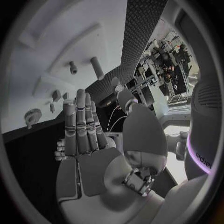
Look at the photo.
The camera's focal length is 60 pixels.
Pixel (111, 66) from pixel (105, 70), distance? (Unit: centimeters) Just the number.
2.5
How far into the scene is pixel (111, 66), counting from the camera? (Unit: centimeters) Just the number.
19.9
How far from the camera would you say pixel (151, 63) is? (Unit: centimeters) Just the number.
216.3
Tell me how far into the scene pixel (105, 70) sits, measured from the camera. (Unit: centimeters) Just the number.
20.3
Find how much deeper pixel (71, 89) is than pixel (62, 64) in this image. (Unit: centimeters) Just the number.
9.1
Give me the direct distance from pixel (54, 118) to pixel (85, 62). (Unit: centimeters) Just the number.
30.4
